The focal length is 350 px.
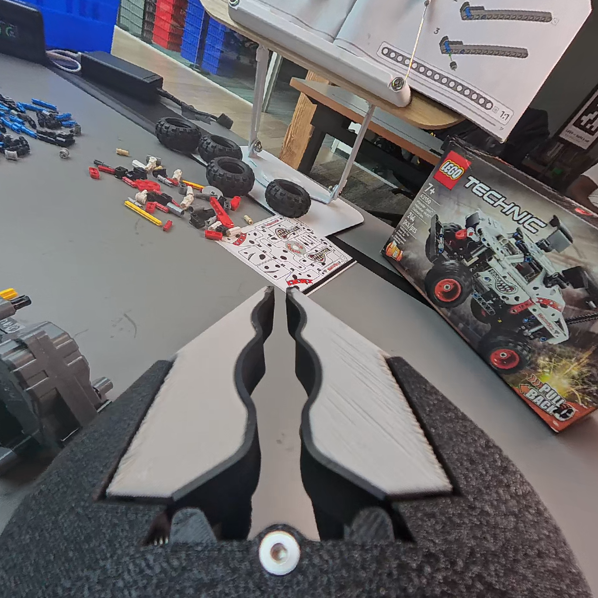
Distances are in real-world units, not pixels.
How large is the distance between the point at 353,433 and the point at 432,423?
18 mm

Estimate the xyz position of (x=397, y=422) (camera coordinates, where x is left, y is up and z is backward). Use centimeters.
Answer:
(-2.1, -2.8, -7.6)

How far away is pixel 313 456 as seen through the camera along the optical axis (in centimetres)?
6.9

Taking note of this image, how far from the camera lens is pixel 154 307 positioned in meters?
0.24

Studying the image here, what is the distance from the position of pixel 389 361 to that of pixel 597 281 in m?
0.28

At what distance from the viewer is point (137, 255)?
0.896 ft

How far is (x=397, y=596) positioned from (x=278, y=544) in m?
0.02

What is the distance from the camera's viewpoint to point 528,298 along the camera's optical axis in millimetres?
320

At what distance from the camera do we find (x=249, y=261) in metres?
0.33

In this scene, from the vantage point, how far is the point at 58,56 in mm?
527

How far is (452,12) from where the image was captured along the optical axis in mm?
357

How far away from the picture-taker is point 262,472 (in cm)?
17.8

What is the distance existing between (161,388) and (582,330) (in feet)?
1.09

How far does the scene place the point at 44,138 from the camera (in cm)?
35.1

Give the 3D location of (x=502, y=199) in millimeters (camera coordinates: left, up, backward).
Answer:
(-186, 89, -343)

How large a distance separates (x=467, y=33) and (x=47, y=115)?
42.8cm

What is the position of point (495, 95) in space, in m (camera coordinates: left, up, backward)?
(-0.181, 0.186, -0.354)
